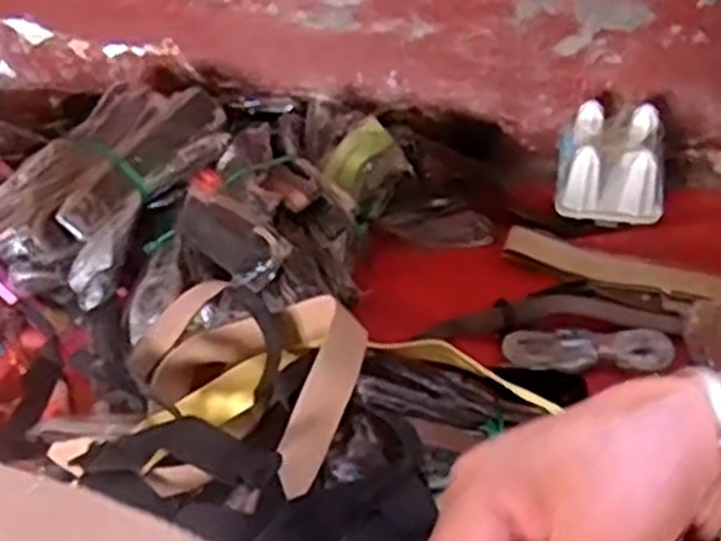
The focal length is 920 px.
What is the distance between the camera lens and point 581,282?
1029mm

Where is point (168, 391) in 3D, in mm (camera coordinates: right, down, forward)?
(-192, 121, 923)

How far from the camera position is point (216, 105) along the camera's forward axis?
117.4cm

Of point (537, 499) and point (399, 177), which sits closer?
point (537, 499)

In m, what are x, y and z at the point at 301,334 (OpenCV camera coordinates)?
(-0.055, 0.060, 0.865)

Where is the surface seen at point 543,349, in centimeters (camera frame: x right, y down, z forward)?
(19.6, 8.4, 97.3)

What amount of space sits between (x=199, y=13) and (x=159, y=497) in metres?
0.613

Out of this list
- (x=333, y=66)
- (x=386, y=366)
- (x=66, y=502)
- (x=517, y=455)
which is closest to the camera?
(x=66, y=502)

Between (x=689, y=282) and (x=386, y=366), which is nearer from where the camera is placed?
(x=386, y=366)

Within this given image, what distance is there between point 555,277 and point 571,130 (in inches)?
7.34

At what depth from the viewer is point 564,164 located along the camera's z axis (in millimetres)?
1095

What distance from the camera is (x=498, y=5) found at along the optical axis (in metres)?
1.038

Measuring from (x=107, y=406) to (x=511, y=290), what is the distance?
460mm

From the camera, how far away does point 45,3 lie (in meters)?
1.161

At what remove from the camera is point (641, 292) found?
40.09 inches

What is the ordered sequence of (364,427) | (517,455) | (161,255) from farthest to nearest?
(161,255)
(364,427)
(517,455)

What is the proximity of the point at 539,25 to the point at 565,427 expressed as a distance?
0.837 meters

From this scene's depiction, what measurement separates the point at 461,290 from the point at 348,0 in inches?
14.27

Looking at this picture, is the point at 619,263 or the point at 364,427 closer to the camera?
the point at 364,427

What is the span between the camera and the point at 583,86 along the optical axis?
1.084 meters

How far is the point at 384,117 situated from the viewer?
1.185 m

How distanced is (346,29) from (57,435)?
56.6 cm

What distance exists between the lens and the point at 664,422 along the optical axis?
0.285 meters
